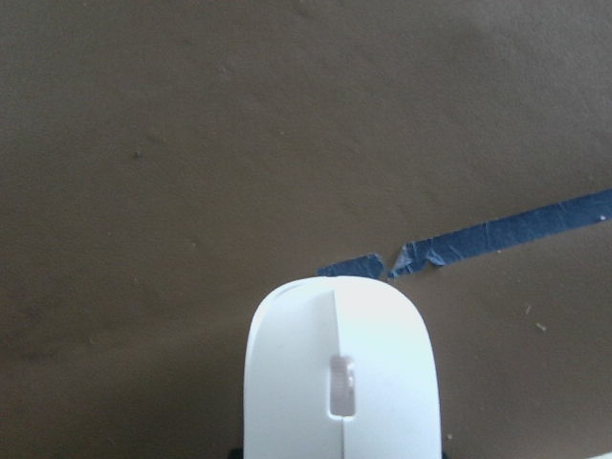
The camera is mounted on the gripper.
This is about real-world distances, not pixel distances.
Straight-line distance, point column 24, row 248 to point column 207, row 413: nine centimetres.
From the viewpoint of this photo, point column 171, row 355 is fifteen centimetres away.
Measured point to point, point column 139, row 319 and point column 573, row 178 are sixteen centimetres apart.
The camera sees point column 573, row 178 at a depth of fifteen centimetres.
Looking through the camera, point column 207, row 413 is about fifteen centimetres away.
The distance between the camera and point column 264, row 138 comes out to fifteen centimetres.
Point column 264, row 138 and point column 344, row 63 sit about four centimetres from each other.
